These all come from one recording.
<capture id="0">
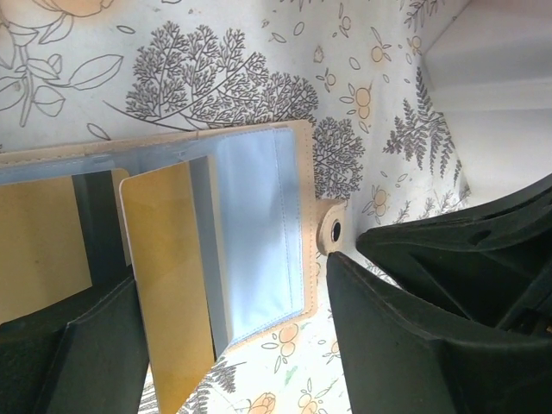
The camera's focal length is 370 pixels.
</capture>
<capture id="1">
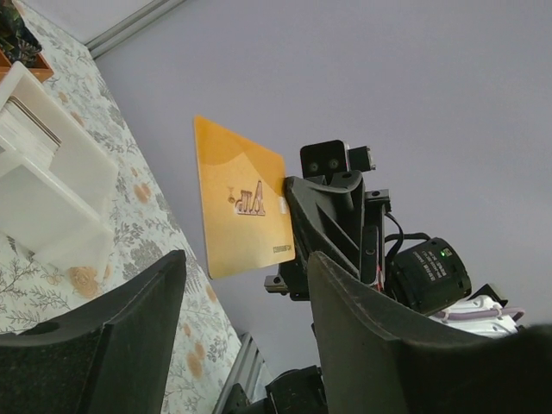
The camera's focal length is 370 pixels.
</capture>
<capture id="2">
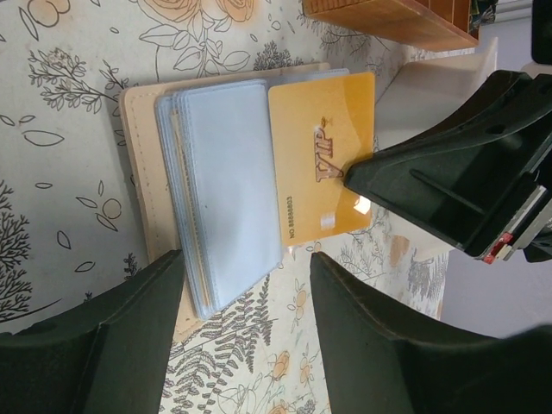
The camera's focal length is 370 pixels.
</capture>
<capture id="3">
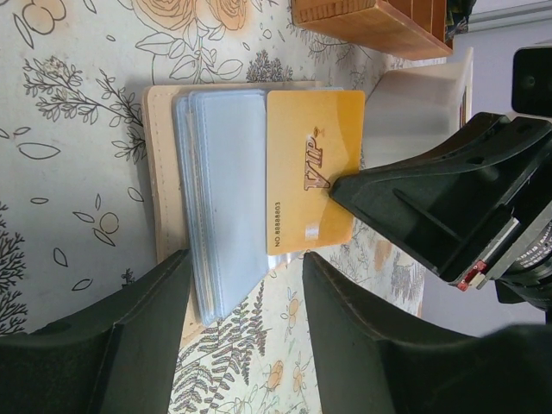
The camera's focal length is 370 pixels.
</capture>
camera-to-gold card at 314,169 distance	19.5 centimetres.
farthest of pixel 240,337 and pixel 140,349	Pixel 240,337.
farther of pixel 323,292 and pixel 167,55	Pixel 167,55.
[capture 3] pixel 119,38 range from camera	11.9 centimetres.
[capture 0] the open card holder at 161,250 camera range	12.9 centimetres.
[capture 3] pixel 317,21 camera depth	21.3 centimetres.
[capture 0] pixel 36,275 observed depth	11.9 centimetres.
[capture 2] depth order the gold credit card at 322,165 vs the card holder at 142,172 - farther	The gold credit card.
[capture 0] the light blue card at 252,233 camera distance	17.1 centimetres.
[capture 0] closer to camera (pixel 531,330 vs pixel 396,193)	Pixel 531,330.
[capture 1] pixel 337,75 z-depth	78.8 centimetres.
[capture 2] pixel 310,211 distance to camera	19.8 centimetres.
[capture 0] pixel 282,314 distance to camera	19.5 centimetres.
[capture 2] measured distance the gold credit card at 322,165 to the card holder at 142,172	9.3 centimetres.
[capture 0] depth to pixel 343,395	24.1 centimetres.
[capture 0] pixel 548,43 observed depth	17.2 centimetres.
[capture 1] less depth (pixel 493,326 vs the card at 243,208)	The card at 243,208.
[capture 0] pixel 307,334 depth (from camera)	21.1 centimetres.
